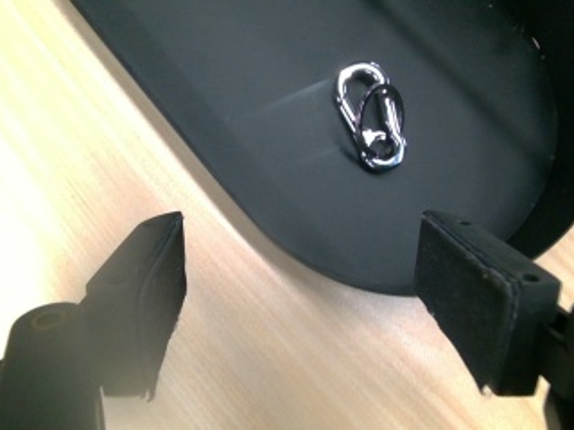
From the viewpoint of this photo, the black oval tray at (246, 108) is 173 millimetres away.
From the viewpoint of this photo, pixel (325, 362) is 165 millimetres away.
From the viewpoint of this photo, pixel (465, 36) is 180 millimetres away.
